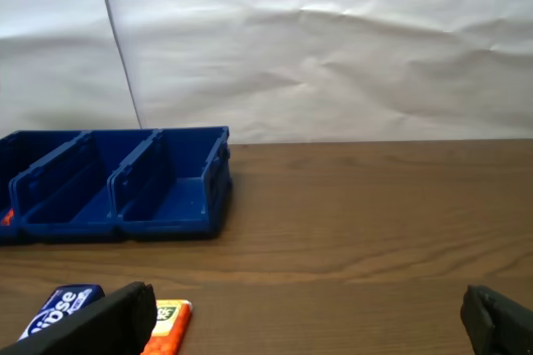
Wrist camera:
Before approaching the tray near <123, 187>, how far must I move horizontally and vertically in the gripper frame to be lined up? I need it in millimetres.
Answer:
Left 206 millimetres, down 95 millimetres.
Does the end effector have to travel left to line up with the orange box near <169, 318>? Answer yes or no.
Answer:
Yes.
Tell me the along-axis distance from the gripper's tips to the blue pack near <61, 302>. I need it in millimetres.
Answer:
110 millimetres.
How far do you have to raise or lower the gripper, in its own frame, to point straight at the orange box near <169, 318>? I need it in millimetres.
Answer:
Down 150 millimetres.
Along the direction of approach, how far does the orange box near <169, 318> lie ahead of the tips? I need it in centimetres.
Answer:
11.0 centimetres.
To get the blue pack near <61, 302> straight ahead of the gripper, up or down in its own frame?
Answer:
Down.
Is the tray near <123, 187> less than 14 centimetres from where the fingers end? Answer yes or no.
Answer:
No.
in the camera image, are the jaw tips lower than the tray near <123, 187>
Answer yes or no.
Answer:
Yes.
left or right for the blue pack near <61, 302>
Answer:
Left.
